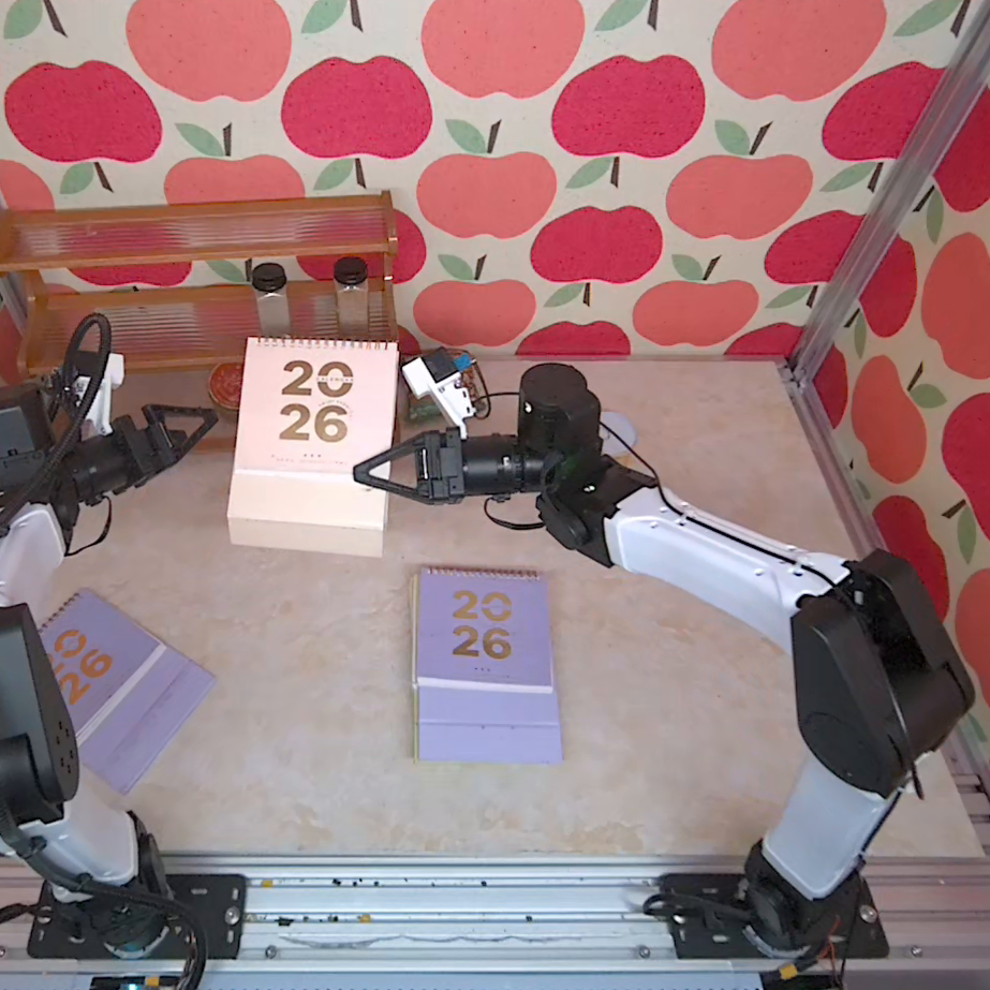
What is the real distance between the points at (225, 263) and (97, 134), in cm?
23.4
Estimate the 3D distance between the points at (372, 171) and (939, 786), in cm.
96.1
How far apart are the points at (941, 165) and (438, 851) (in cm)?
99.8
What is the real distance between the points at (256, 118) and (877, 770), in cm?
90.3
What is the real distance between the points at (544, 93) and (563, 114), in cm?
3.8
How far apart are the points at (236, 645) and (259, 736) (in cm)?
11.2
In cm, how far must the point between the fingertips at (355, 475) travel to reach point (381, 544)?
6.9
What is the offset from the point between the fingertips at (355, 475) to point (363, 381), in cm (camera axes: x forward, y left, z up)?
1.4, -0.7, 9.1
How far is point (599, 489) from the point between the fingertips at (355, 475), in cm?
22.4
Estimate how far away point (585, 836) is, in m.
0.80
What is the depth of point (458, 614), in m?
0.91
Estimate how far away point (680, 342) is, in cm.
123.8
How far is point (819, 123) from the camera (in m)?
0.97
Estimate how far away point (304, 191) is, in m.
1.05
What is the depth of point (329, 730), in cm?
87.2
